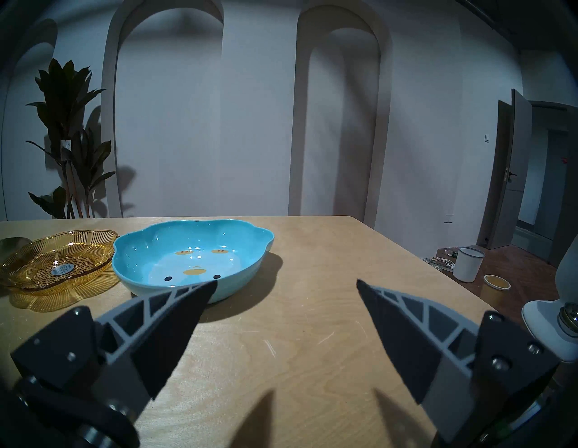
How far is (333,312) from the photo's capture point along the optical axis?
26.0 centimetres

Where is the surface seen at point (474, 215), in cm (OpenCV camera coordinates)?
(235.3, -9.4, 243.9)

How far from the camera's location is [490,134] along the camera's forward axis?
217.3 centimetres

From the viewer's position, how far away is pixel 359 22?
1546 mm

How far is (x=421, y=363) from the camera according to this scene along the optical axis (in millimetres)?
64

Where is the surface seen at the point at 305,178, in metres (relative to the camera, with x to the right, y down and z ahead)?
(0.166, -0.384, 1.849)

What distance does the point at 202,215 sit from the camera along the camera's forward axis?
1.741 metres

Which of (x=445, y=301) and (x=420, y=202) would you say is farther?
(x=420, y=202)

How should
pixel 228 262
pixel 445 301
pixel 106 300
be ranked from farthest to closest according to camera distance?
pixel 228 262 > pixel 445 301 > pixel 106 300

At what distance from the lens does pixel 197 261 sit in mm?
358

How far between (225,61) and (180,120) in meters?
0.522

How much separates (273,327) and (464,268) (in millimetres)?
2115

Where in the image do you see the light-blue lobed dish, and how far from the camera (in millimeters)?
(191, 261), 357 millimeters

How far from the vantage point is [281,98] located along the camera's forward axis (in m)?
1.443

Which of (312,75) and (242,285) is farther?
(312,75)

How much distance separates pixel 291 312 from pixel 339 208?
1826 millimetres

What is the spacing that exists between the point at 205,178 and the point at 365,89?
1.511 m

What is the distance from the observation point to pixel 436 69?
161.1 cm
